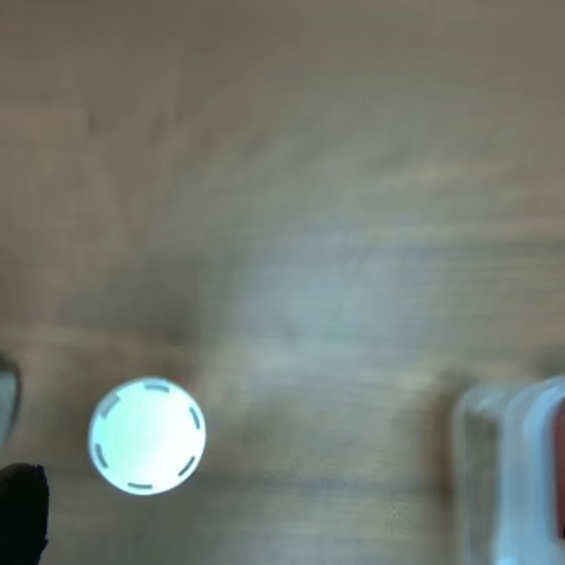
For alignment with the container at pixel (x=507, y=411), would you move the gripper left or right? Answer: right
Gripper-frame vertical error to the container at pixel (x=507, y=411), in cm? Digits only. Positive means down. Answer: 13.3
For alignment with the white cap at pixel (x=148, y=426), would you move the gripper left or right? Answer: left
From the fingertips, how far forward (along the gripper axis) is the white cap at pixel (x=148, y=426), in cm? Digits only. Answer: 6.3
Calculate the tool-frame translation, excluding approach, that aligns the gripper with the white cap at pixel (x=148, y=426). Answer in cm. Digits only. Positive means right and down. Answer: [-4.8, 3.6]
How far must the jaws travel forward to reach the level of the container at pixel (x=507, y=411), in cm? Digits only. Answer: 19.8
